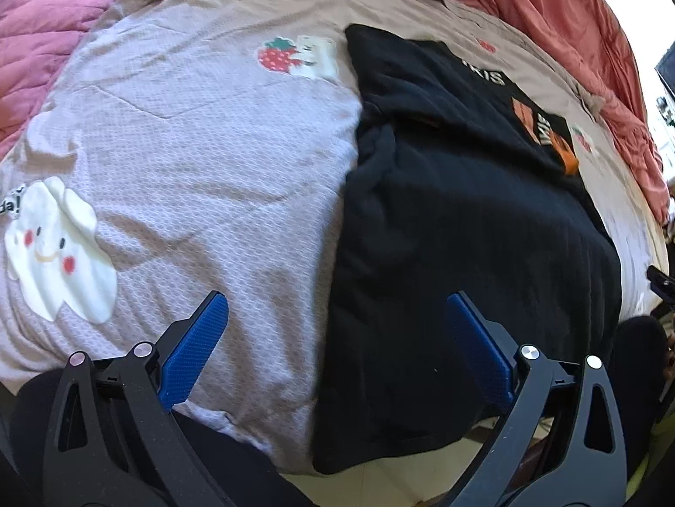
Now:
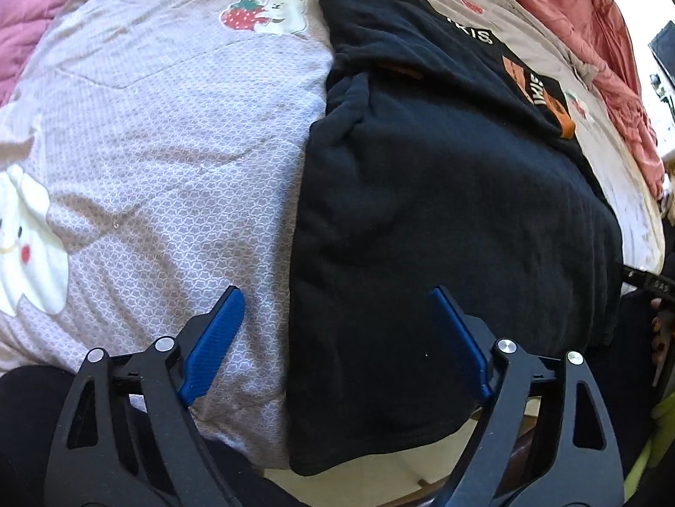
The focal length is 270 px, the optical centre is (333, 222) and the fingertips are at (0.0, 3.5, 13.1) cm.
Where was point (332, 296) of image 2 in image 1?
[363, 320]
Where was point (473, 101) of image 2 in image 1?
[485, 148]
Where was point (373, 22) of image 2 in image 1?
[397, 72]
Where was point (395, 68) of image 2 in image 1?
[417, 118]
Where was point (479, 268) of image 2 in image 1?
[485, 297]
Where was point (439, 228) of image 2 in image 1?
[452, 264]
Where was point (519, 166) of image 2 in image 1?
[523, 209]
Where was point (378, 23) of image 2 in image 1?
[402, 73]
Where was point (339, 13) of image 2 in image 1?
[367, 60]
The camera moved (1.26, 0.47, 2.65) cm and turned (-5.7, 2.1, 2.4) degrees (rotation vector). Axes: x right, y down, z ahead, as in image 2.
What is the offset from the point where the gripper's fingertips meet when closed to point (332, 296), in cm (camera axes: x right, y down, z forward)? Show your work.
Same point in image 1: (363, 320)
Lens distortion: small
Corrected for the turn = (363, 320) rotated by (5.7, -2.1, -2.4) degrees = (356, 289)
Shift in x = 356 - 332 = 24 px
Pixels from centre = 356 - 333 = 23 px
Depth = (focal length * move right - pixels from centre * move ahead) / shift = (270 * 1.26 - 23 * 2.65) / 24 = (340.2 - 60.95) / 24 = 279.25 / 24 = 11.6 cm
Right of the camera = (x - centre x) * depth / focal length = (332 - 333) * 11.6 / 270 = 0.0 cm
Down from the camera = (y - centre y) * depth / focal length = (296 - 222) * 11.6 / 270 = 3.2 cm
From the fingertips = (right, down, depth) - fingertips = (0.0, 3.2, 11.6) - (0.0, 3.5, 13.1) = (0.0, -0.3, -1.5) cm
Between the fingers? yes
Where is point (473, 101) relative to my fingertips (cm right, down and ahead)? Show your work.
Same point in image 1: (485, 148)
Lens distortion: too large to triangulate
Estimated depth ≈ 19.0 cm
Right of the camera ≈ 11.9 cm
Down from the camera ≈ -10.3 cm
From the fingertips = (right, down, depth) - fingertips = (11.9, -10.3, 19.0) - (0.0, 3.5, 13.1) = (11.9, -13.8, 5.9) cm
Between the fingers? no
